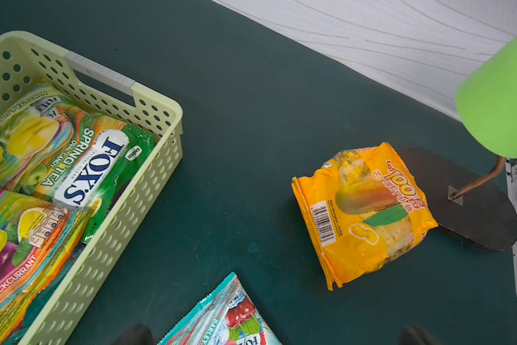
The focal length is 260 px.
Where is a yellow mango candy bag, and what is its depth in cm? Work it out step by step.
Pixel: (361, 201)
Edges: (334, 155), (386, 262)
Apparent span = √((386 − 334)² + (262 − 155)²) = 119 px
Real span ≈ 14.5 cm
Distance from the camera = focal length × real span / apparent span = 260 × 14.5 / 119 = 31.7 cm
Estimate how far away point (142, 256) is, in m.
0.303
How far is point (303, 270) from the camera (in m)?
0.335
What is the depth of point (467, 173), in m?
0.447
